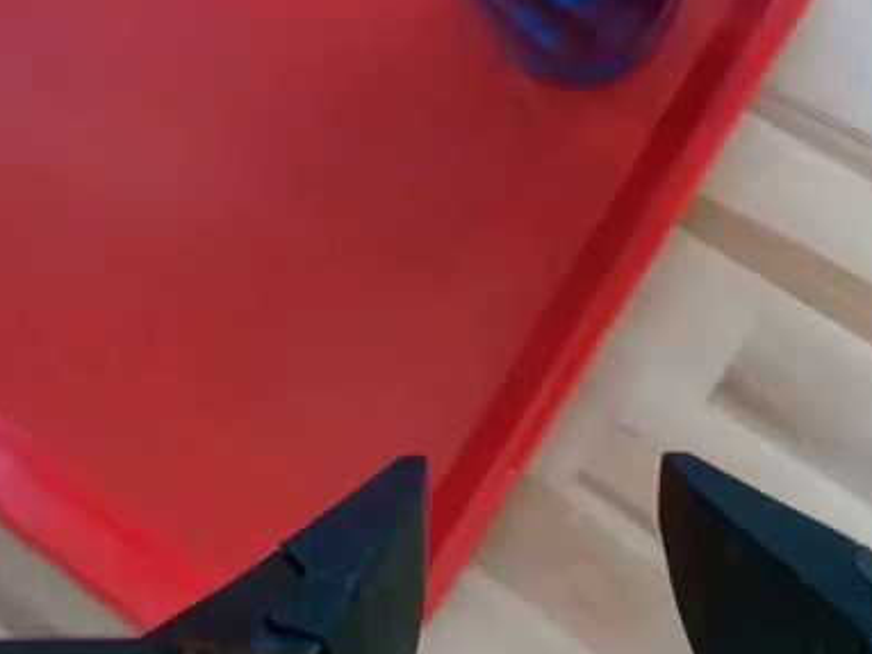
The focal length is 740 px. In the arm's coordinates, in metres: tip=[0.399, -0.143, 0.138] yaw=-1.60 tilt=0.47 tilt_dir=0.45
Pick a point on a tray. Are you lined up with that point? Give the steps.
Tray: pixel (192, 242)
Where the gripper would land: (611, 435)
Gap right in the image ≈ -0.155 m
Gap up in the image ≈ 0.070 m
Image right, in the arm's axes = (cos(yaw), sin(yaw)) = (cos(-1.60), sin(-1.60)) = (-0.029, -1.000)
Image up, in the arm's axes = (-sin(yaw), cos(yaw)) = (1.000, -0.029)
Move = gap right × image right + gap up × image up = -0.155 × (-0.029, -1.000) + 0.070 × (1.000, -0.029) = (0.074, 0.153) m
New position = tip + move = (0.399, -0.143) + (0.074, 0.153) = (0.473, 0.010) m
Length of the move = √(0.074² + 0.153²) = 0.170 m
Lined up (within 0.02 m)? 0.170 ≥ 0.02, so no
